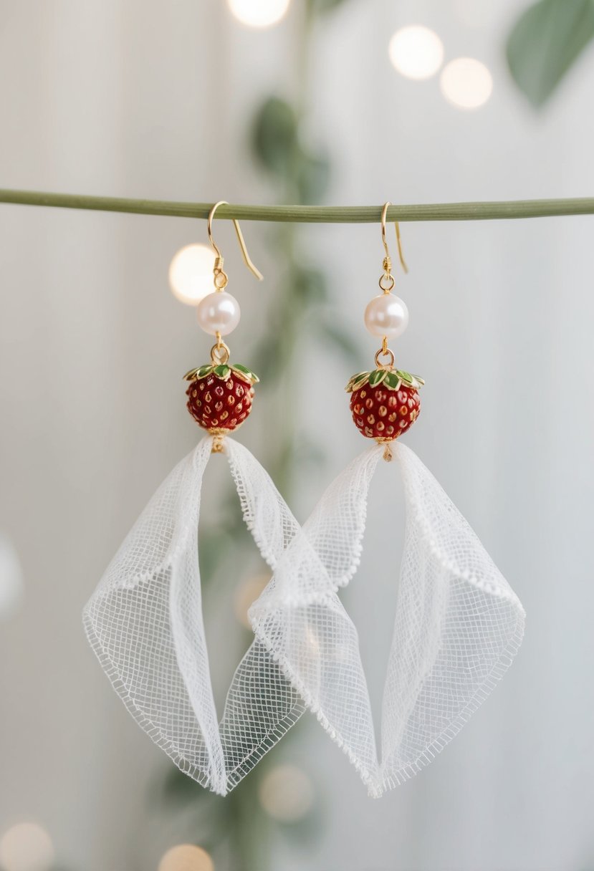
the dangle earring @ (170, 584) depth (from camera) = 18.4cm
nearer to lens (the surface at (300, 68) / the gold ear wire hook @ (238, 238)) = The gold ear wire hook @ (238, 238)
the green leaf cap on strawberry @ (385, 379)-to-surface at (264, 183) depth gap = 4.2cm
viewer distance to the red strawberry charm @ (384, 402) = 18.3cm
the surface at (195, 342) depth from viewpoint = 22.8cm
